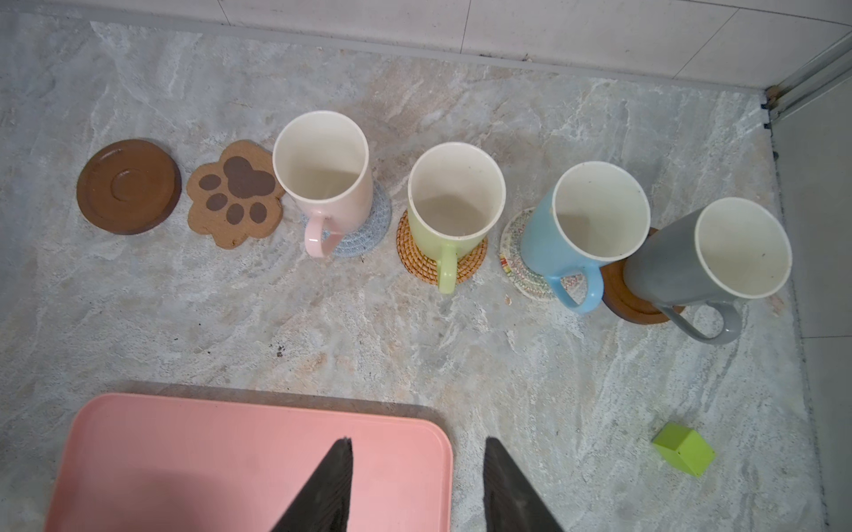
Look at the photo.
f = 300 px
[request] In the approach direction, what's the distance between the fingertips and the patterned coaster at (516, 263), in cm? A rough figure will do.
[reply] 26 cm
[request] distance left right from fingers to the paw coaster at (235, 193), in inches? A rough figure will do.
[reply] Left: 9 in
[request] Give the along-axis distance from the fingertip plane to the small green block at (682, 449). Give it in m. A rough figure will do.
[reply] 0.13 m
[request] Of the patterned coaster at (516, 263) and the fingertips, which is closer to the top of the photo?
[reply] The patterned coaster at (516, 263)
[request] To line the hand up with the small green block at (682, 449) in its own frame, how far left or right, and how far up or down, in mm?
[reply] Right: 265 mm, down: 181 mm
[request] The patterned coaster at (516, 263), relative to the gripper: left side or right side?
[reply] Right
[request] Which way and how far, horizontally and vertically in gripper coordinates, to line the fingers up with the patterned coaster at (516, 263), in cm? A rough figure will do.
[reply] Right: 12 cm, down: 5 cm
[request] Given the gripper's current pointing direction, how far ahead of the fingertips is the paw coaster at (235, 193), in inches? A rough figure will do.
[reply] 12 in
